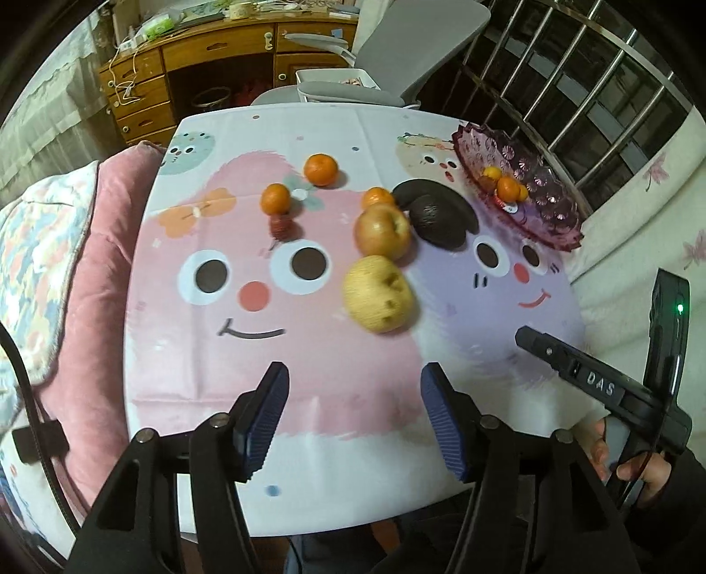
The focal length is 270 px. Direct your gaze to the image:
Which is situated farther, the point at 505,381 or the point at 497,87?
the point at 497,87

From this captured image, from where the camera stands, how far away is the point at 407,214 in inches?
13.62

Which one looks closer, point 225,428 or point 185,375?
point 225,428

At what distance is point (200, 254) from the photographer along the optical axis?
0.916 ft

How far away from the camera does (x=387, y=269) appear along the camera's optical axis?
0.809 ft

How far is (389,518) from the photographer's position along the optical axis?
0.696ft

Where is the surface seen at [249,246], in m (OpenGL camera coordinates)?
(-0.117, 0.061, -0.292)

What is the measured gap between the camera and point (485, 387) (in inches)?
10.92

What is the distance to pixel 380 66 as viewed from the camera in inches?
23.97

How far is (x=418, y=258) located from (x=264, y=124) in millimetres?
343

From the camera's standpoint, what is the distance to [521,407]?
0.275 metres

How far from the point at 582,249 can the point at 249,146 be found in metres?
0.569

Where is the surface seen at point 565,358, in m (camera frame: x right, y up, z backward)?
(0.146, -0.041, -0.141)

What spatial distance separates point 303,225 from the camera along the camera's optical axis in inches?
12.33

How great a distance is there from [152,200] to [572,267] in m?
0.681

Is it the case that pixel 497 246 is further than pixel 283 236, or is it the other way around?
pixel 497 246

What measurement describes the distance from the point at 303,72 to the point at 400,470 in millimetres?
1070
